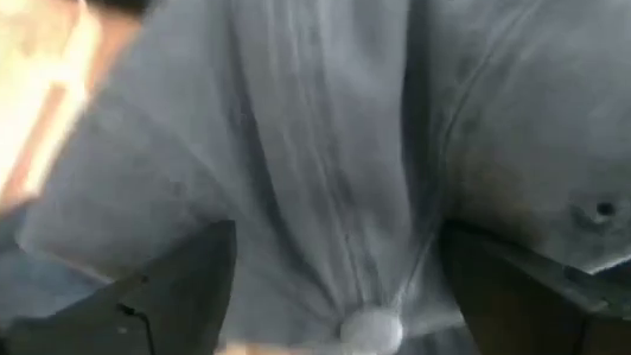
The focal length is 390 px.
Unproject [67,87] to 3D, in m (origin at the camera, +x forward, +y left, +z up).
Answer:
(0.456, 0.303, 0.110)

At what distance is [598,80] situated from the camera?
0.081 m

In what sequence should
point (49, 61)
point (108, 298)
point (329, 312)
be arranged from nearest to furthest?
point (108, 298) < point (329, 312) < point (49, 61)

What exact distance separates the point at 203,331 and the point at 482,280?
0.062m

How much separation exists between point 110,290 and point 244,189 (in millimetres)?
45

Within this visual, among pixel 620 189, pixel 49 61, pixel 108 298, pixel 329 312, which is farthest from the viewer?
pixel 49 61

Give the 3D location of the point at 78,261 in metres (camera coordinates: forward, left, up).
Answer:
(0.109, 0.068, -0.024)

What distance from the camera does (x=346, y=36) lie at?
0.089m

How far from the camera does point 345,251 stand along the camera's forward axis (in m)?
0.103

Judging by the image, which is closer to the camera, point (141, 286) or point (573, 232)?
point (141, 286)

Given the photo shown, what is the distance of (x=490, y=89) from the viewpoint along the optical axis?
8.7 cm

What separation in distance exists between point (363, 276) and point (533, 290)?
44mm

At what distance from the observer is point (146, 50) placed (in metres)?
0.095

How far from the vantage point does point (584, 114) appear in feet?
0.272

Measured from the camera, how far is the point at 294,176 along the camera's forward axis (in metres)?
0.099

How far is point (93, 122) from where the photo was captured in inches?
3.93

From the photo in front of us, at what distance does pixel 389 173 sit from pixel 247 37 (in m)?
0.048

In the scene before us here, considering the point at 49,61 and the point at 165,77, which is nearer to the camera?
the point at 165,77

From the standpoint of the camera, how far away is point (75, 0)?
1.891ft

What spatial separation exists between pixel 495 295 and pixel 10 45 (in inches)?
23.39

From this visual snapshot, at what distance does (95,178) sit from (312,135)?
0.061 m

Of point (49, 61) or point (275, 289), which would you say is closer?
point (275, 289)

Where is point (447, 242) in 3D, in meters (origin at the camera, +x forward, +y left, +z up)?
(0.102, -0.035, -0.017)
